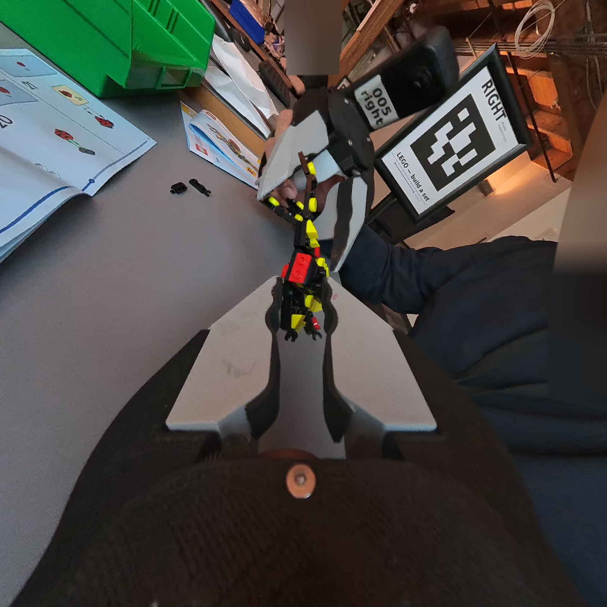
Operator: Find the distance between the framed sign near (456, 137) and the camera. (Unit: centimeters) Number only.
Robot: 63.0
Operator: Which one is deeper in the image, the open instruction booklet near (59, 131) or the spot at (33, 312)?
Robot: open instruction booklet near (59, 131)
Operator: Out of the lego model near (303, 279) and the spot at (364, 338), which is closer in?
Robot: spot at (364, 338)
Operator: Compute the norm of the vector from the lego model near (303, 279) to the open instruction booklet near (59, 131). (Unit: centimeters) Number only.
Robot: 20.7
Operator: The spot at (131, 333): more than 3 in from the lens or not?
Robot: Yep.
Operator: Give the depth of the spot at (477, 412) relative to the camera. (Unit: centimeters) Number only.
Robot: 6.6
